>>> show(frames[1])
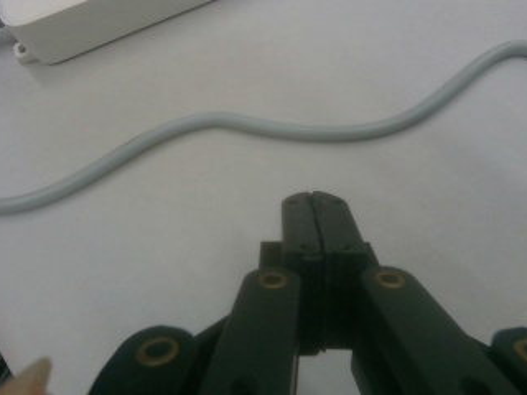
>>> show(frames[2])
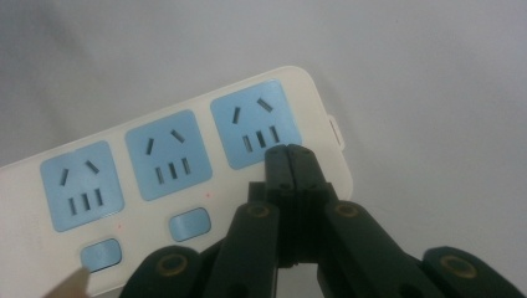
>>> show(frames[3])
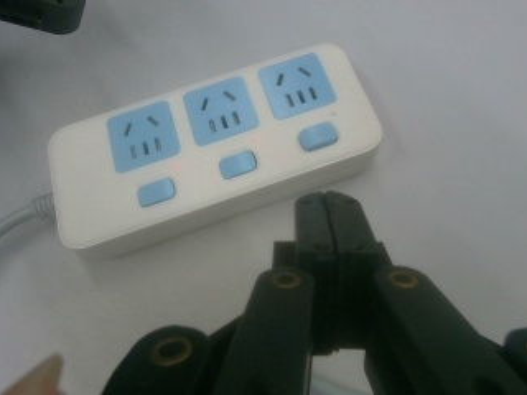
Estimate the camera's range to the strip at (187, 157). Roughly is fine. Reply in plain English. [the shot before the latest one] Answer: Measured from the camera, the strip at (187, 157) is 12 cm away.
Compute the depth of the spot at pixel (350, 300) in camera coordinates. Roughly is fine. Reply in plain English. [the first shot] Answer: The estimated depth of the spot at pixel (350, 300) from the camera is 8 cm.
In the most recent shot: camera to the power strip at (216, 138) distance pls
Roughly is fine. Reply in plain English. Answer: The power strip at (216, 138) appears at a camera distance of 18 cm.
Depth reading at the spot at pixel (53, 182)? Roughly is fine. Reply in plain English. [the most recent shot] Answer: The distance between the lens and the spot at pixel (53, 182) is 19 cm.
